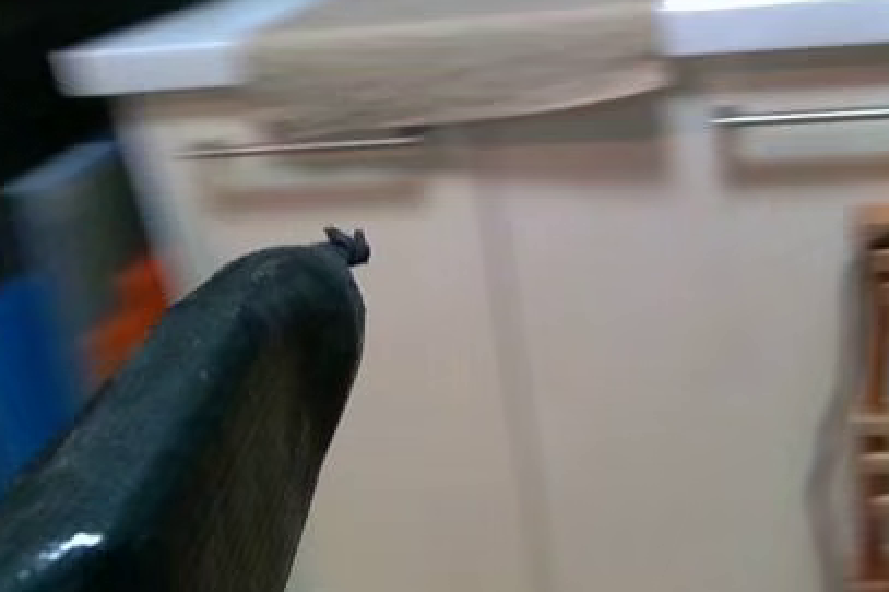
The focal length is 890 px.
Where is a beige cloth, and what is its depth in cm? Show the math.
Position in the image: (512, 38)
Endpoints: (251, 68), (652, 21)
Apparent size = √((652 − 251)² + (68 − 21)²) = 404 px
True size ≈ 30.8 cm
Distance from the camera = focal length × true size ÷ apparent size = 890 × 30.8 ÷ 404 = 67.9 cm
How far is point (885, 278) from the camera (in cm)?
63.7
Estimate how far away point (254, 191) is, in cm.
75.3
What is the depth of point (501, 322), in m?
0.762
